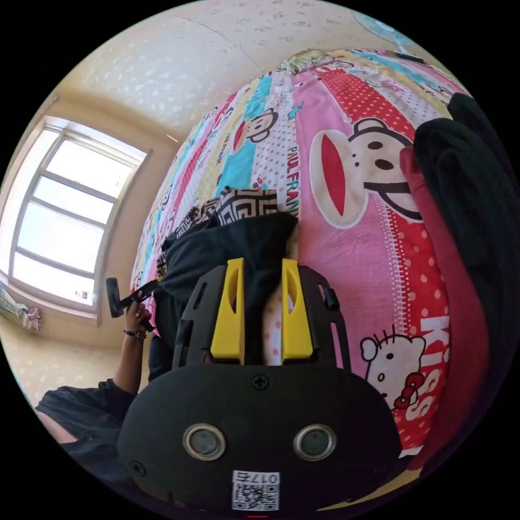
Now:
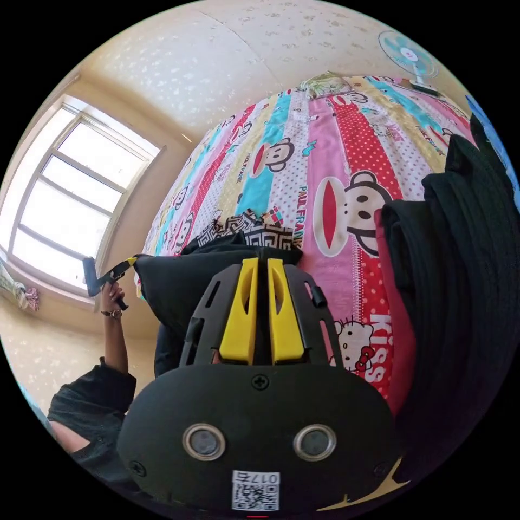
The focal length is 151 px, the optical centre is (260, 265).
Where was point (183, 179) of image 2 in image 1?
[169, 177]
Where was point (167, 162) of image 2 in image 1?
[155, 165]
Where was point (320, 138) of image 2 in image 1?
[307, 99]
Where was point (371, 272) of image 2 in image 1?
[414, 246]
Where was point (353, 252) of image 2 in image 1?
[382, 217]
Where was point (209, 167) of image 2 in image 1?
[191, 158]
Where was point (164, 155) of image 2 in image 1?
[152, 158]
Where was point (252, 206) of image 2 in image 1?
[232, 184]
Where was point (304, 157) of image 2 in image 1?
[290, 119]
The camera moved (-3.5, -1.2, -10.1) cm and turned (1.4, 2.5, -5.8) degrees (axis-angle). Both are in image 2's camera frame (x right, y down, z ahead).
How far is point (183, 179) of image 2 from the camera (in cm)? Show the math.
Same point in image 1: (169, 177)
Lens distortion: too large to triangulate
Estimated depth ~ 91.6 cm
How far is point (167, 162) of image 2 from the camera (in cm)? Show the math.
Same point in image 1: (155, 165)
Lens distortion: too large to triangulate
Estimated depth ~ 124.6 cm
